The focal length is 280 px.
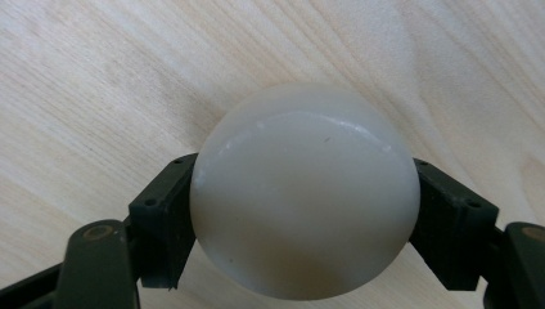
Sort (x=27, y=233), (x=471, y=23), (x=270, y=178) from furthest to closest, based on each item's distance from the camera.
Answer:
(x=27, y=233) → (x=471, y=23) → (x=270, y=178)

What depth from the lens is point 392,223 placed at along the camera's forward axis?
75 mm

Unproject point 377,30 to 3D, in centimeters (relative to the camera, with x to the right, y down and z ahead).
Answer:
(3.9, -4.6, 10.2)

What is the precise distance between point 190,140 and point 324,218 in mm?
67

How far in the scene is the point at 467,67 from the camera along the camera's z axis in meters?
0.105

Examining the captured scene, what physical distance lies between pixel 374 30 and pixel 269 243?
8.4cm

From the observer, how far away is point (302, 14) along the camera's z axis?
0.102m

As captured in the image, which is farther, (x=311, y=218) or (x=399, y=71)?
(x=399, y=71)

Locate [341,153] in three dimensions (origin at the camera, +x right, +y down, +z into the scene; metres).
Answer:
(0.017, 0.000, 0.069)

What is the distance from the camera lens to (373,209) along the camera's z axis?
2.90 inches

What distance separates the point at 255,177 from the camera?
72mm

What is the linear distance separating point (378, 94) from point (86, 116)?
0.385 ft

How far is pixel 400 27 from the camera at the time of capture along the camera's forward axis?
4.02 inches

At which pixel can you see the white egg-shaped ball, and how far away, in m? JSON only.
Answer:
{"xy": [302, 193], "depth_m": 0.072}

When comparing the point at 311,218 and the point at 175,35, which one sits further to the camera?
the point at 175,35

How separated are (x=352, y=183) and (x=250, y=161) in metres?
0.027

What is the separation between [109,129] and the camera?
0.114 meters

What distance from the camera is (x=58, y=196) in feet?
0.403
